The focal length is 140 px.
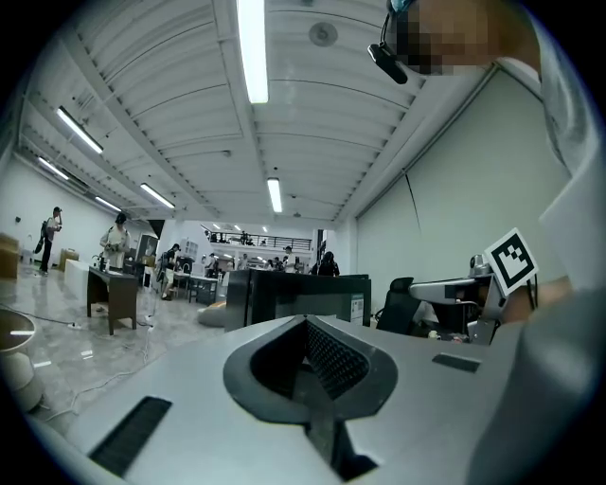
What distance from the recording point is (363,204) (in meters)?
2.71

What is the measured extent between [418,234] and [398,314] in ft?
3.25

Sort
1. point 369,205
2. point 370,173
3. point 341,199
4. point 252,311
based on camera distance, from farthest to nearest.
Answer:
point 341,199 > point 369,205 > point 370,173 > point 252,311

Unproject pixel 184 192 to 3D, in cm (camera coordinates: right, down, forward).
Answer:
(-277.0, -118.5, 263.6)

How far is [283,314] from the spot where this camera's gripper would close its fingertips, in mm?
177

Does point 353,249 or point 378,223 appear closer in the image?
point 378,223

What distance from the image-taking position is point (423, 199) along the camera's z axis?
1406 mm

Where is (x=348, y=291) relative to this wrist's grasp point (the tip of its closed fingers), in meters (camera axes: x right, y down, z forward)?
(0.118, 0.079, 0.264)

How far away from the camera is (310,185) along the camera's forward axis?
2794 millimetres

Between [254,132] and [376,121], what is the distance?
5.198ft

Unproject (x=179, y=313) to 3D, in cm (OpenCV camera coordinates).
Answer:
(-263.3, 147.9, 227.5)

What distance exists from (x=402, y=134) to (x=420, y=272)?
172.9 centimetres

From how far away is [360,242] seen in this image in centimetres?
305.7

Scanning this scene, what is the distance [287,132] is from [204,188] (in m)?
2.46

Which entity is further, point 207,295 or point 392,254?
point 207,295

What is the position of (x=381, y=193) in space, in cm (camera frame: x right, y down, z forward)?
(139.7, -89.9, 229.7)

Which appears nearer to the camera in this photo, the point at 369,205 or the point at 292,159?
the point at 292,159

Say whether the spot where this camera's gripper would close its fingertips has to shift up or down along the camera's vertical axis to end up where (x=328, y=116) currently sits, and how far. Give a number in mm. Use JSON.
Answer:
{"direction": "up", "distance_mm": 1621}

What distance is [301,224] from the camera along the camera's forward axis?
13.290 feet

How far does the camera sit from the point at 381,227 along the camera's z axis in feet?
7.62

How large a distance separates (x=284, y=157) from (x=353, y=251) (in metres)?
2.40

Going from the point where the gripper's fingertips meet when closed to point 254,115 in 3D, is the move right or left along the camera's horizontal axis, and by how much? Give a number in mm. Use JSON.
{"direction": "left", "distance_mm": 624}

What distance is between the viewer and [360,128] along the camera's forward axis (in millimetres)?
1495

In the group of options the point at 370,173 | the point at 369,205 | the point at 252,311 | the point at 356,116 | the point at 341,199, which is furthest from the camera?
the point at 341,199

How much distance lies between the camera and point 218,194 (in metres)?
3.13

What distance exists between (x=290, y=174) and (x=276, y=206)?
763 mm

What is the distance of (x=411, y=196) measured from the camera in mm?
1617
